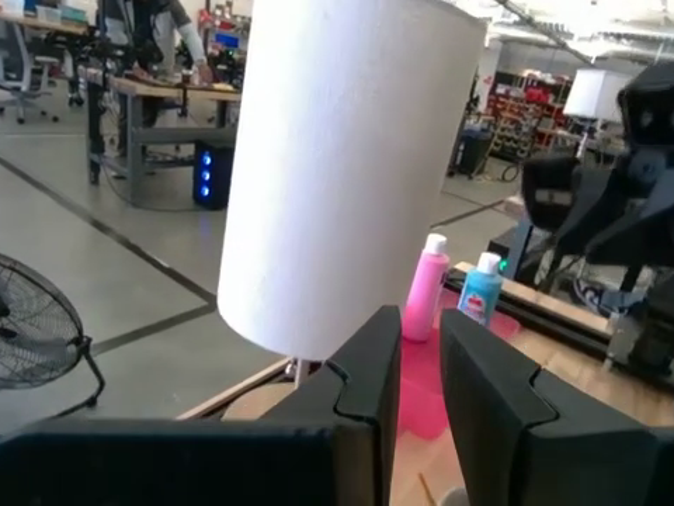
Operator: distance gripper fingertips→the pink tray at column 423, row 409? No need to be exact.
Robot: 438 mm
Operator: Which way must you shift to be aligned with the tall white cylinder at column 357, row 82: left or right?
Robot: Left
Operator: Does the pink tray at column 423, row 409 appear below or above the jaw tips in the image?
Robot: Below
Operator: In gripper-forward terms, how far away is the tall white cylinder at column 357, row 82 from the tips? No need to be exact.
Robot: 181 mm
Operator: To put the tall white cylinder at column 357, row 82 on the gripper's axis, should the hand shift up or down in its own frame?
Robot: Up
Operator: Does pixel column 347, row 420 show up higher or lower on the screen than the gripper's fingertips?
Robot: Lower
